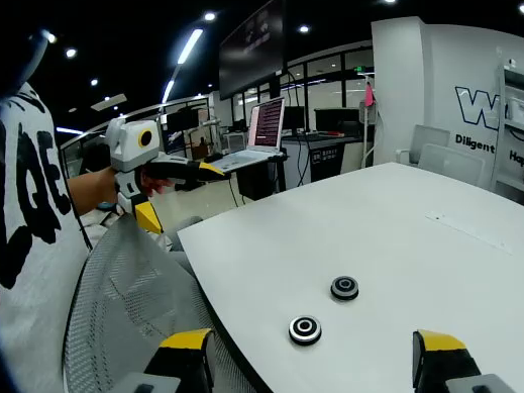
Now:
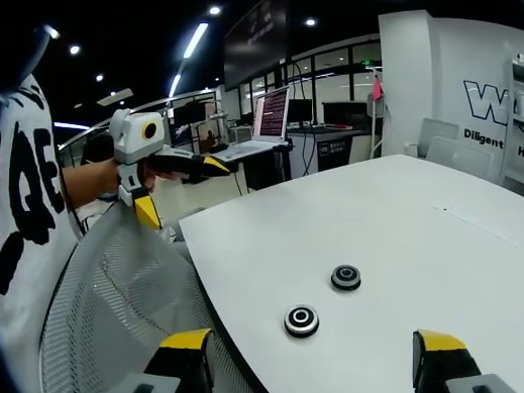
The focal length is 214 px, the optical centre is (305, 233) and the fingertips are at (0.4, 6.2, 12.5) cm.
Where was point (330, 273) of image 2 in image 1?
[329, 284]
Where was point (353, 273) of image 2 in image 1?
[352, 284]
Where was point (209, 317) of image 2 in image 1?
[212, 326]
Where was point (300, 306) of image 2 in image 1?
[303, 316]
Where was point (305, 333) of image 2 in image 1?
[308, 341]
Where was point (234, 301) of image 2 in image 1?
[238, 312]
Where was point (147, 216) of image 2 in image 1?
[149, 221]
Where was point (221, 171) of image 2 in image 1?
[216, 175]
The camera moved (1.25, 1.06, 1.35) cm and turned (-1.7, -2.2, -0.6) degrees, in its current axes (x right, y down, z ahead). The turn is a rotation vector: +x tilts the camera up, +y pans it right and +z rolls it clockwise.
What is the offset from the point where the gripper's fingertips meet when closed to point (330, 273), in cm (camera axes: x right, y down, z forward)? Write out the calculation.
Same point in image 1: (329, 284)
Lens distortion: small
Corrected for the turn = (329, 284) rotated by (1.7, 2.2, 0.6) degrees = (337, 278)
Parallax in x = 337 - 330 = 7 px, too small to triangulate
Depth by eye ≈ 33.9 cm
Right of the camera = (x - centre x) · depth / focal length = (330 - 305) · 33.9 / 214 = 4.0 cm
Down from the camera = (y - centre y) · depth / focal length = (273 - 233) · 33.9 / 214 = 6.3 cm
Offset = (right, down, depth) - fingertips = (4.0, 6.3, 33.9) - (0.4, 6.2, 12.5) = (3.6, 0.1, 21.4) cm
Between the fingers? no
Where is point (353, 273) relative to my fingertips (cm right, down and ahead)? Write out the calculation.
Same point in image 1: (352, 284)
Lens distortion: small
Corrected for the turn = (352, 284) rotated by (1.7, 2.2, 0.6) degrees = (360, 278)
Parallax in x = 360 - 353 = 7 px, too small to triangulate
Depth by eye ≈ 31.0 cm
Right of the camera ≈ 7.2 cm
Down from the camera ≈ 5.9 cm
Offset = (right, down, depth) - fingertips = (7.2, 5.9, 31.0) - (0.4, 6.2, 12.5) = (6.8, -0.3, 18.5) cm
Between the fingers? no
